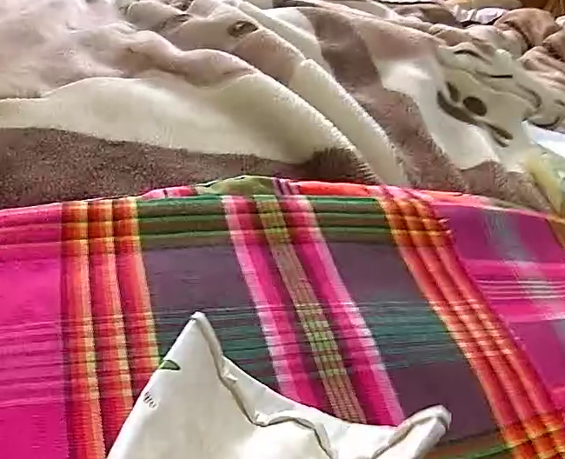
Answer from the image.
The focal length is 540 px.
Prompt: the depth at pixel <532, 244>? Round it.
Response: 11 inches

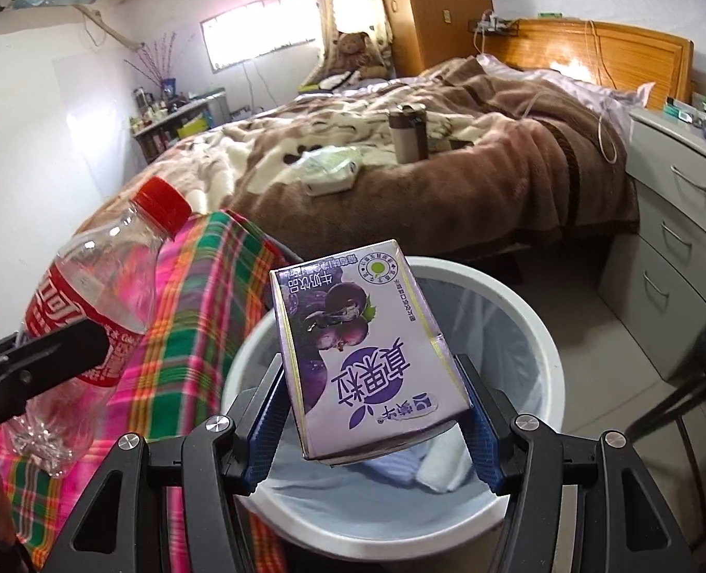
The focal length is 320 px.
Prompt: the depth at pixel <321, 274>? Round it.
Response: 5 inches

